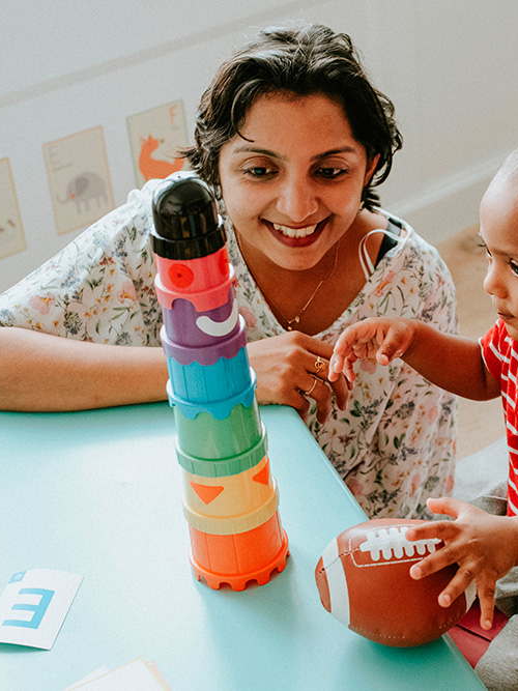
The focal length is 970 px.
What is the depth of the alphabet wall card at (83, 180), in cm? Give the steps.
Edges: (71, 134), (87, 226)
Real span ~ 21.9 cm
Apparent span = sqrt((87 - 71)**2 + (226 - 134)**2) = 93 px
Distance = focal length * real span / apparent span = 970 * 21.9 / 93 = 228.4 cm
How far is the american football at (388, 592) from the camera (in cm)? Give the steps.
Edges: (317, 588), (476, 588)
Real span ~ 13.8 cm
Apparent span = 476 - 317 = 159 px
Distance = focal length * real span / apparent span = 970 * 13.8 / 159 = 84.2 cm
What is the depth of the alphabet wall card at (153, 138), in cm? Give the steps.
Edges: (154, 107), (165, 177)
Real span ~ 17.4 cm
Apparent span = sqrt((165 - 154)**2 + (177 - 107)**2) = 71 px
Distance = focal length * real span / apparent span = 970 * 17.4 / 71 = 237.7 cm
